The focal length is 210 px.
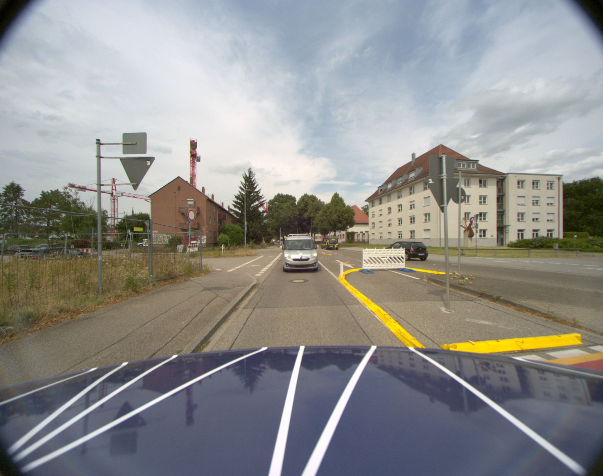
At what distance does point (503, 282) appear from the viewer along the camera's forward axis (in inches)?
312

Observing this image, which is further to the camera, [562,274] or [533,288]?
[562,274]

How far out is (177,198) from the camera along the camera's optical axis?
3795cm

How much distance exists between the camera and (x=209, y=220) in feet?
133

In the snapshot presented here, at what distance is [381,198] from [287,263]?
150ft

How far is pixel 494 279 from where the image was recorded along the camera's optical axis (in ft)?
28.0

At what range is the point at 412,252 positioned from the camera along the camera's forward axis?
49.3ft

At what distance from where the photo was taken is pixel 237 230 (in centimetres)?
4349

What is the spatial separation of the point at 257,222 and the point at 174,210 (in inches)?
667

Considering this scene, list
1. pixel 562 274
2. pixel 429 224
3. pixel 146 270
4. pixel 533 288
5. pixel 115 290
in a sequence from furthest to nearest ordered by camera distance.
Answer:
pixel 429 224 → pixel 562 274 → pixel 533 288 → pixel 146 270 → pixel 115 290

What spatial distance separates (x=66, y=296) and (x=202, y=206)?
37396 mm

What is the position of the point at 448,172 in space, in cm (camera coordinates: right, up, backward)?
(296, 137, -431)

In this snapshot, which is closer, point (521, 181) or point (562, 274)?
point (562, 274)

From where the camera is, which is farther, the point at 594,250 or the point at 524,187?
the point at 524,187

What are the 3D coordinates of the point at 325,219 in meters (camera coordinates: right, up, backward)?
(5.66, 5.22, -52.46)

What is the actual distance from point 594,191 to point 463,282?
83.0m

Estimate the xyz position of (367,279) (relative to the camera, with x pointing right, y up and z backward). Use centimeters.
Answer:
(270, -161, -876)

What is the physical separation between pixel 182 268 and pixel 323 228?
4478cm

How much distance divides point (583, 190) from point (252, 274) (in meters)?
87.4

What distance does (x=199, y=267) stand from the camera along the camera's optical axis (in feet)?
29.8

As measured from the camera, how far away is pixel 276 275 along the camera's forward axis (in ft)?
33.7

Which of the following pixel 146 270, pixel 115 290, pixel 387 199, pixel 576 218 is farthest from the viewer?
pixel 576 218

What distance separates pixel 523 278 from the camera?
863 cm
